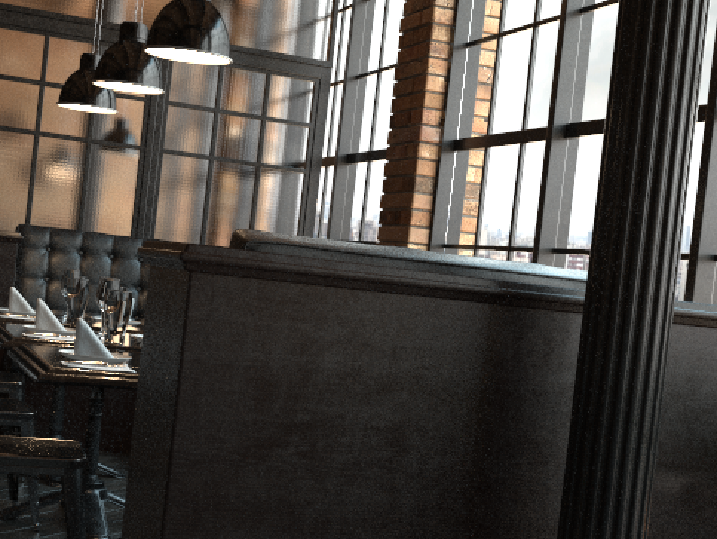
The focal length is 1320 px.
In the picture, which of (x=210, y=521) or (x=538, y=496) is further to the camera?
(x=538, y=496)

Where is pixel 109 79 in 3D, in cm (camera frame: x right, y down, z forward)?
(-99, -75, 532)

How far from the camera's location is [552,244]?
586 cm

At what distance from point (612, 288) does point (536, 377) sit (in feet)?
1.17

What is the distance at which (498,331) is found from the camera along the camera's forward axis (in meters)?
3.07

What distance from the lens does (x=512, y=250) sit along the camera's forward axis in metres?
6.23

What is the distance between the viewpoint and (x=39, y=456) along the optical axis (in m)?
4.13

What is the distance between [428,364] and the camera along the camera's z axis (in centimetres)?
301

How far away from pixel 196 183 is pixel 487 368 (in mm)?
5596

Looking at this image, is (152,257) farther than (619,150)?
Yes

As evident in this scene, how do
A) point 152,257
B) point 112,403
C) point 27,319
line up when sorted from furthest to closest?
point 112,403 → point 27,319 → point 152,257

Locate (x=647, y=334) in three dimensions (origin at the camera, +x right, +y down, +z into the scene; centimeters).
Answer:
(63, 14, 284)

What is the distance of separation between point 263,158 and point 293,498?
19.1 feet

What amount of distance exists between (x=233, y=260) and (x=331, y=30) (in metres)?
6.06

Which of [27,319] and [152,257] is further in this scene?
[27,319]

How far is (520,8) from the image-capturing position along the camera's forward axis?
6464 millimetres

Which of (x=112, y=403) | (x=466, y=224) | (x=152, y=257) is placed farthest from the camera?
(x=112, y=403)

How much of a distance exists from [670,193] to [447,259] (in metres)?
0.61

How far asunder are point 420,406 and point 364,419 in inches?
5.5

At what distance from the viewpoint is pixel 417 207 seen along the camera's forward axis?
6.98 meters

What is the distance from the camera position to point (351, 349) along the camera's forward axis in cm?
295

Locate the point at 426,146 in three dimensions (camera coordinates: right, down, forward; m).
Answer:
(0.36, -0.65, 6.99)

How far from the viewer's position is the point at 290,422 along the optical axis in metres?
2.90
